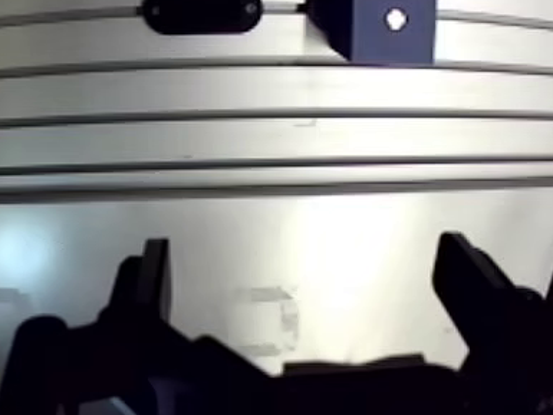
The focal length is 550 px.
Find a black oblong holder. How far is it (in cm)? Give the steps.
Position in the image: (203, 9)
Edge pixels: (137, 9), (263, 9)
Size in the image = 263 − 137 = 126 px
Physical size ≈ 11.1 cm
Distance = focal length × physical size / size in the image = 550 × 11.1 / 126 = 48.5 cm
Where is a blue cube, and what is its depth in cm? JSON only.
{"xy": [381, 16], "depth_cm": 41.2}
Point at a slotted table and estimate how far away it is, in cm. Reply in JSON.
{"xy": [220, 140], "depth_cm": 52.4}
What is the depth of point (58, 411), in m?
0.094
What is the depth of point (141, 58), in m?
0.491
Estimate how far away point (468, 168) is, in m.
0.543
